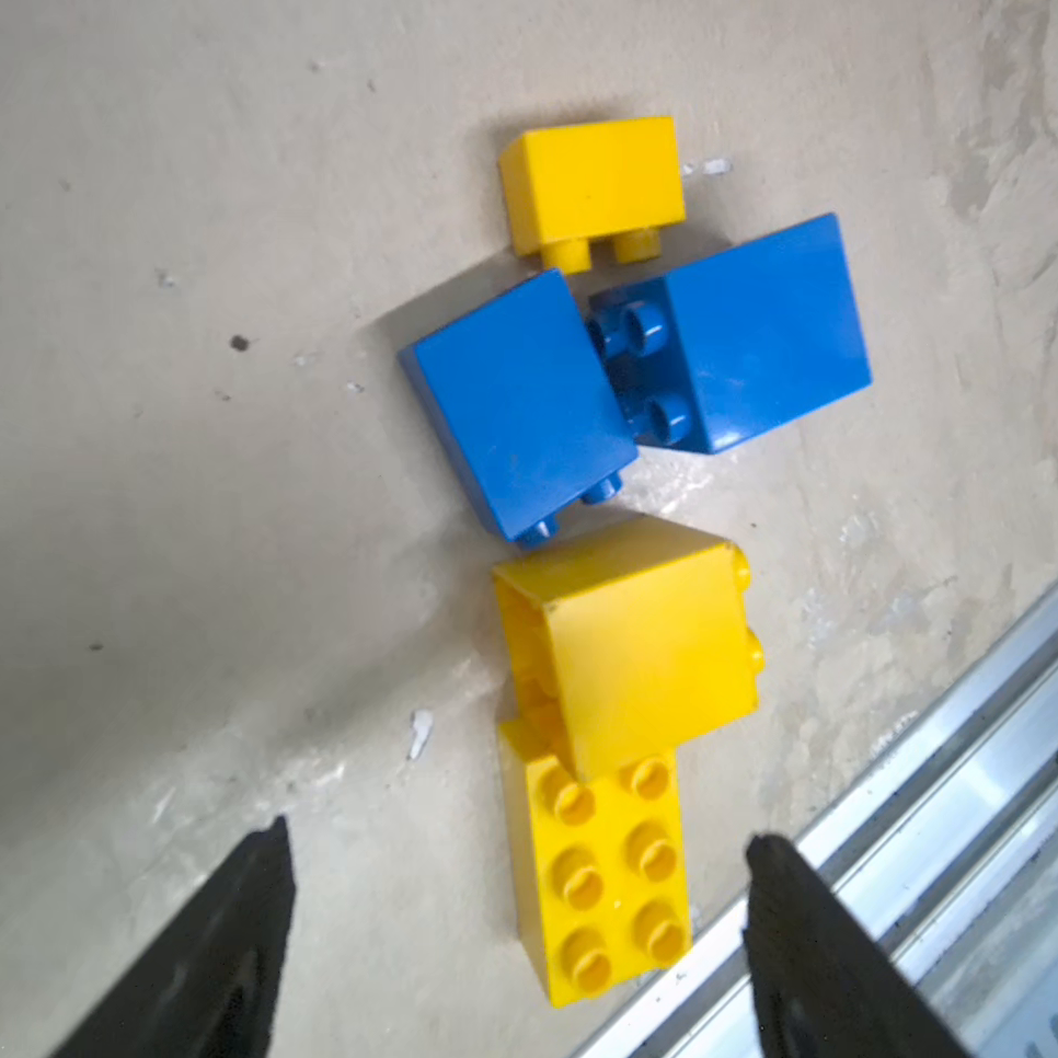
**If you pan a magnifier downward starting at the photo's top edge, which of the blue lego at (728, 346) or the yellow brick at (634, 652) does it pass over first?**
The blue lego

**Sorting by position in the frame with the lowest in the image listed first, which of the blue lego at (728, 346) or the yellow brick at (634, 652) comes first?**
The yellow brick

